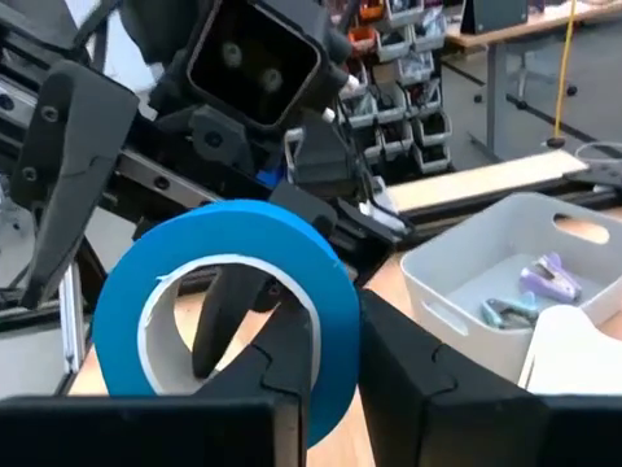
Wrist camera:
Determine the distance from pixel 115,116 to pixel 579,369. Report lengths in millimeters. 360 millimeters
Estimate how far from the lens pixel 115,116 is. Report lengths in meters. 0.132 meters
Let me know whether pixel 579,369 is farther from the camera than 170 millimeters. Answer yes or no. Yes
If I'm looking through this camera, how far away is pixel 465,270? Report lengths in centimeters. 48.3 centimeters
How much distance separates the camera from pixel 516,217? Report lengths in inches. 19.3 inches
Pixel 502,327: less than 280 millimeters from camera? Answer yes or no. No
